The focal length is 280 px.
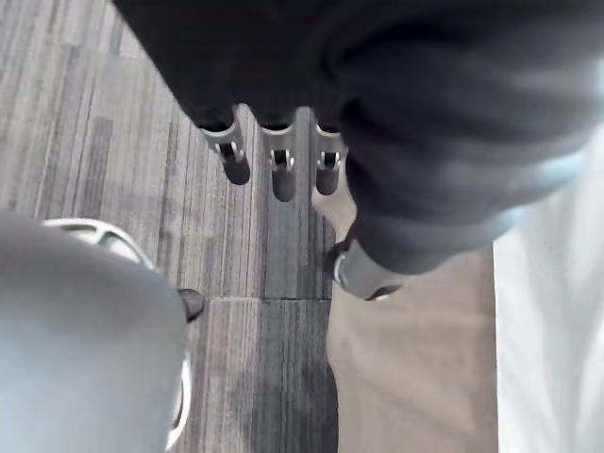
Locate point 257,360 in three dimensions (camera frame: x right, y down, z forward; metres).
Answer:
(-0.103, 0.244, 0.561)

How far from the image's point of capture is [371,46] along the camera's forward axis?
45 millimetres

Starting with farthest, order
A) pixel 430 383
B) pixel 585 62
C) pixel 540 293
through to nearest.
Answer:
pixel 430 383
pixel 540 293
pixel 585 62

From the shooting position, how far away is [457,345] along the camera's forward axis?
25.3 cm

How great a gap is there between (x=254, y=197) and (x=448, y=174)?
580 millimetres

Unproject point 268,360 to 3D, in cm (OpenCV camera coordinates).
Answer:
(-8.2, 24.7, 56.9)

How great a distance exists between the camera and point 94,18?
1.773ft

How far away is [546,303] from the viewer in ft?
0.62

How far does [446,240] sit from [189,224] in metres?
0.55

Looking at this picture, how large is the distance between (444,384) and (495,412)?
0.04m

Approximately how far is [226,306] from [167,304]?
451mm

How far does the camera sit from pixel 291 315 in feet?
1.97

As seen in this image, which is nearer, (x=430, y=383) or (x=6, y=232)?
(x=6, y=232)

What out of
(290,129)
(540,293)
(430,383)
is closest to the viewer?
(290,129)

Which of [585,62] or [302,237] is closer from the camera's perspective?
[585,62]

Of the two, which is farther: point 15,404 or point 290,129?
point 290,129

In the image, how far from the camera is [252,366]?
0.56m

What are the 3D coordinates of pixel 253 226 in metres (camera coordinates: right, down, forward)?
(-0.118, -0.019, 0.599)

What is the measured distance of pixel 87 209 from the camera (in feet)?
1.62

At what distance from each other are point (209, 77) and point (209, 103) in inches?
0.52

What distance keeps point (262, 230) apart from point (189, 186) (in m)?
0.17

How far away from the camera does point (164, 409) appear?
0.12 metres

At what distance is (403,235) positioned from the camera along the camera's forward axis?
2.65 inches
